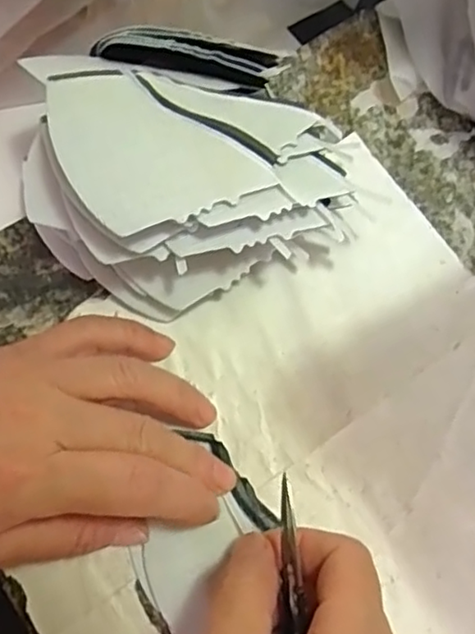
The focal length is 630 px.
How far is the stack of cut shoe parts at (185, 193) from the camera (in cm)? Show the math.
Endpoints: (22, 186), (353, 189)
Real size ≈ 14.5 cm
Size in the image = sqrt((353 - 22)^2 + (189 - 186)^2) = 331 px
Depth = focal length * real size / size in the image = 630 * 14.5 / 331 = 27.6 cm
